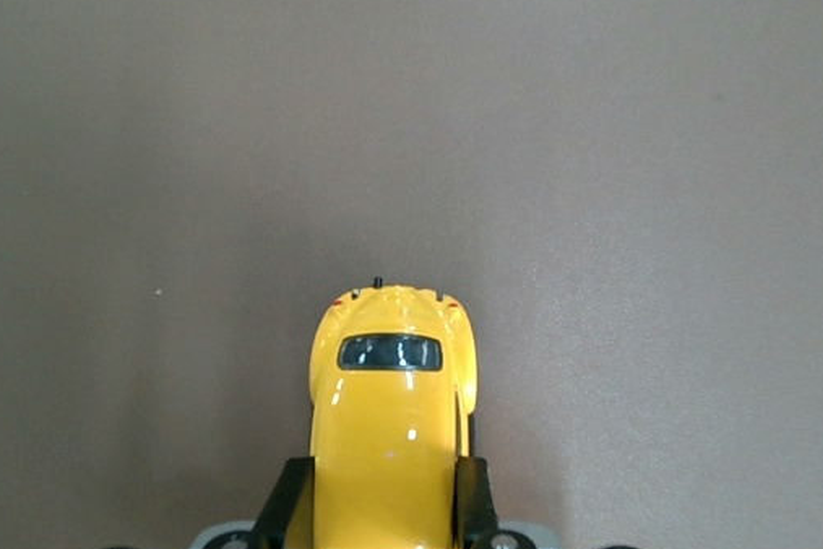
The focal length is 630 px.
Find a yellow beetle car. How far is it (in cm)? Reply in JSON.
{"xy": [395, 350], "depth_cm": 14.7}
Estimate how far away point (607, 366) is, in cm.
18.3
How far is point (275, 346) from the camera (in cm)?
18.8
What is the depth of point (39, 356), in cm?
19.1
